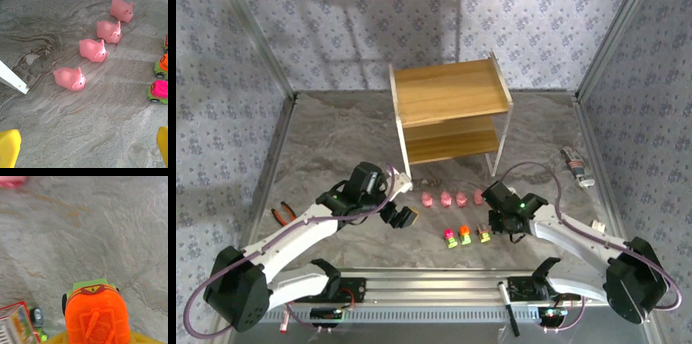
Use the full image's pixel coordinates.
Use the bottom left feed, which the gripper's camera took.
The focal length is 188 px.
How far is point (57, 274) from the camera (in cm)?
12.9
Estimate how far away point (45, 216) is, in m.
0.123
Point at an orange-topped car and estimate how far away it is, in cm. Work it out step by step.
Position in the image: (97, 325)
Opposite edges: (68, 332), (127, 319)
Size in pixels = sqrt((127 - 68)**2 + (332 - 319)**2) = 60 px
True size ~ 2.4 cm
Depth = focal length * true size / size in pixels = 188 * 2.4 / 60 = 7.5 cm
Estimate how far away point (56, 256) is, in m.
0.127
